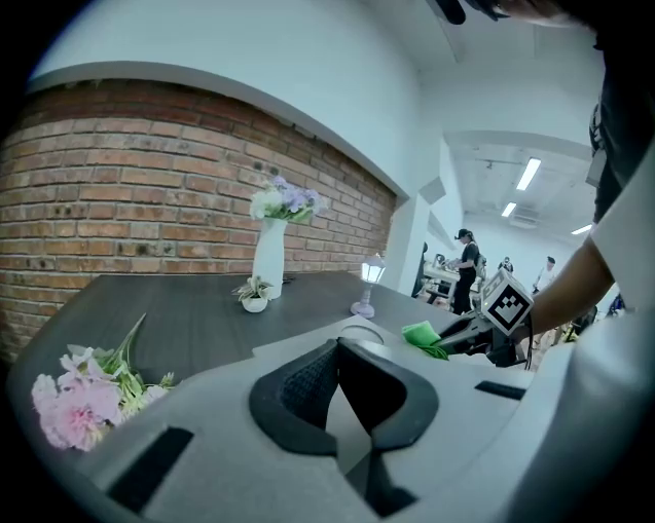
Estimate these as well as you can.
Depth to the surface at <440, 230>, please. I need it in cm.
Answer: Looks like 222.9 cm.
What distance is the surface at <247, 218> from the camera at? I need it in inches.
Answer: Somewhere near 22.2 in.
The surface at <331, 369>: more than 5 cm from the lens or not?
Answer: yep
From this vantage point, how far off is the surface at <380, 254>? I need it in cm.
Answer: Roughly 128.0 cm from the viewpoint.
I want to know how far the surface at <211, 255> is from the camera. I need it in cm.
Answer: Around 50.6 cm.
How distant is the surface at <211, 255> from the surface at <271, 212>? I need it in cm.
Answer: ~33.2 cm
